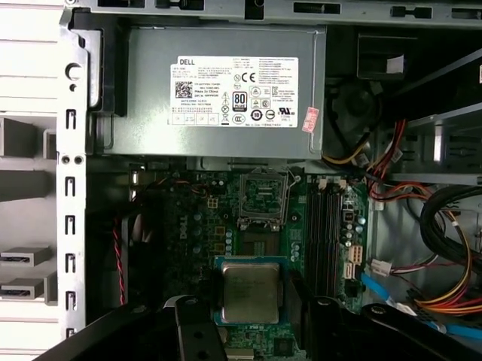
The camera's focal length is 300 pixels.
Q: Is the grey power supply more than 40 mm in width? Answer yes or no.
A: yes
Q: Is the open metal-framed socket down or up from the grey power supply, going by the image?
A: down
Q: Look at the cpu. Is the open metal-framed socket farther from the camera than that, or closer?
A: farther
